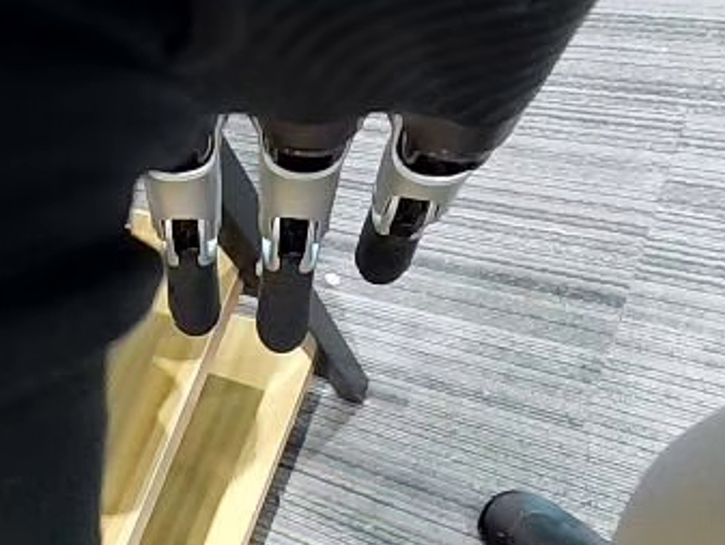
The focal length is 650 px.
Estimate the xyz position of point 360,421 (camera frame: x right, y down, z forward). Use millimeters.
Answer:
(-1, 137, 598)

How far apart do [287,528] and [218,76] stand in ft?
1.849

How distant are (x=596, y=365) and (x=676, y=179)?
0.181 meters

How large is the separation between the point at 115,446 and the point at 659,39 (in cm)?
62.4

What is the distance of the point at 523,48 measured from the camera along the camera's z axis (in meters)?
0.077

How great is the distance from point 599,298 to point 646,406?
0.323 feet

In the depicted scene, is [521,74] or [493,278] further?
[493,278]

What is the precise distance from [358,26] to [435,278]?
58.2 centimetres

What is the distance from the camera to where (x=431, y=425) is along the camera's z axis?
58.6 cm

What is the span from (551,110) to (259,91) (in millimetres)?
661

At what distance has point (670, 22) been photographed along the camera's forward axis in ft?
2.326

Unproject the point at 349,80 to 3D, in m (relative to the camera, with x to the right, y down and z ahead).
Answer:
(-0.002, -0.020, 0.074)

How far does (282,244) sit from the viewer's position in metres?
0.150

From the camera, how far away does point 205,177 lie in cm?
11.6

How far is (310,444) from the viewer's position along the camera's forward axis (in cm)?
59.5

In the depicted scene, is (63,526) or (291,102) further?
(291,102)

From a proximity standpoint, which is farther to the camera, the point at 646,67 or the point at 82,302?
the point at 646,67

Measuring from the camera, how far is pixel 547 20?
0.073m

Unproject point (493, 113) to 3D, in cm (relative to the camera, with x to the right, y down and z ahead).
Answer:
(1.6, -2.0, 9.2)

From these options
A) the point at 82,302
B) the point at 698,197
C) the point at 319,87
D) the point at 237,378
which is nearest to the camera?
the point at 82,302

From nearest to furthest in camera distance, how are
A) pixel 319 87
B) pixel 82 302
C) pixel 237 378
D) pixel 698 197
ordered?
1. pixel 82 302
2. pixel 319 87
3. pixel 237 378
4. pixel 698 197

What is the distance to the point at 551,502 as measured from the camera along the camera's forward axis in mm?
542

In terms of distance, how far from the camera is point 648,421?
22.14 inches
